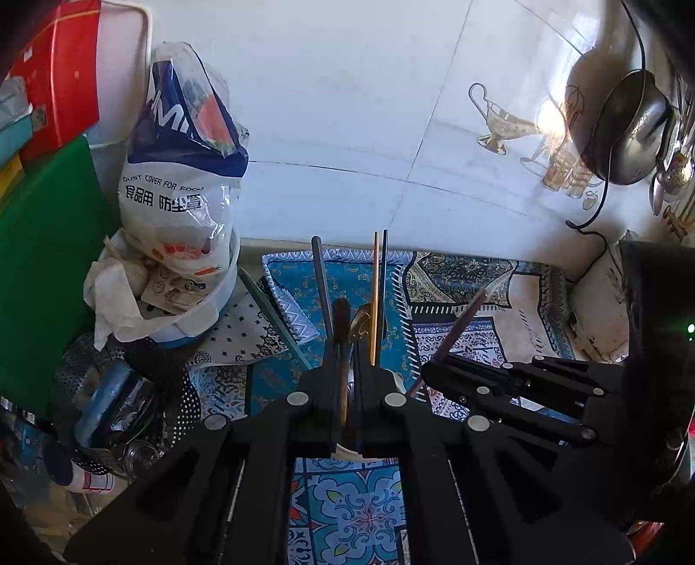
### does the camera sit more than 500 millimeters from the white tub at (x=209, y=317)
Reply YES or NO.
NO

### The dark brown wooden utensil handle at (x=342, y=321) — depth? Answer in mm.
127 millimeters

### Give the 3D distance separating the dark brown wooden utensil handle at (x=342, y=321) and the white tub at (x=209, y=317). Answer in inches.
6.9 inches

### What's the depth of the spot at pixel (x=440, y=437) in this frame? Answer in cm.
6.1 centimeters

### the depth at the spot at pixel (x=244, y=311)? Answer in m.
0.337 meters

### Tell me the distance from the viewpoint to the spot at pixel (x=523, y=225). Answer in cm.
39.0 centimeters

